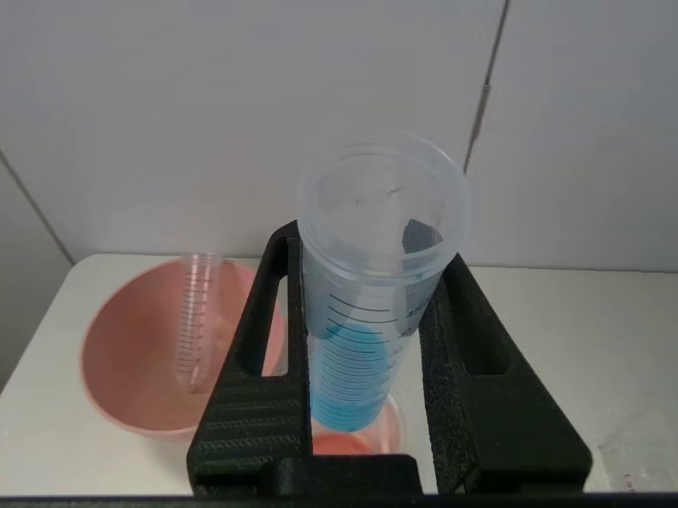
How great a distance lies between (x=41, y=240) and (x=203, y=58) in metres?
0.30

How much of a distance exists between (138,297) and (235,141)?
0.500 feet

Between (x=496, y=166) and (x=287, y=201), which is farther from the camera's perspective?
(x=287, y=201)

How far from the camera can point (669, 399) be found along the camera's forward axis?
1.251 ft

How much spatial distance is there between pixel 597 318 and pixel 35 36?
1.692 feet

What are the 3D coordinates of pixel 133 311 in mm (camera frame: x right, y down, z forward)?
(-171, 48, 372)

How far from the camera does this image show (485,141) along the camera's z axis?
14.19 inches

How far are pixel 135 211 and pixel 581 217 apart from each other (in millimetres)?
416

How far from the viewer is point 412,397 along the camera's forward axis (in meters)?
0.39

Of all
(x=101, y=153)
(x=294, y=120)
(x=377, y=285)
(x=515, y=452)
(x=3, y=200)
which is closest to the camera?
(x=515, y=452)

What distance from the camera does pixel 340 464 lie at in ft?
0.21

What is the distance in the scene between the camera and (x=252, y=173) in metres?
0.39

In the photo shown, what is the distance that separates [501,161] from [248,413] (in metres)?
0.35

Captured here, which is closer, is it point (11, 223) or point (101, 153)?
point (101, 153)

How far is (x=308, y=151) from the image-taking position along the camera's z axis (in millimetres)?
372

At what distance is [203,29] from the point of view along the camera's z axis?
300 mm

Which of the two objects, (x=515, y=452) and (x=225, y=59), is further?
(x=225, y=59)

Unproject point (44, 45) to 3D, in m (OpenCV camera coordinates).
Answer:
(-0.208, -0.148, 0.310)

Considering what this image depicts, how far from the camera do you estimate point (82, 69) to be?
1.058 ft

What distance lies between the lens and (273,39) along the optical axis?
0.30m

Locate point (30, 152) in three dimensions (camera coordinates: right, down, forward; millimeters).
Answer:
(-268, -89, 381)

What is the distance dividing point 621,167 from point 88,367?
43.9 centimetres

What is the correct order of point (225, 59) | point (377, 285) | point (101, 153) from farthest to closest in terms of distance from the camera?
point (101, 153), point (225, 59), point (377, 285)
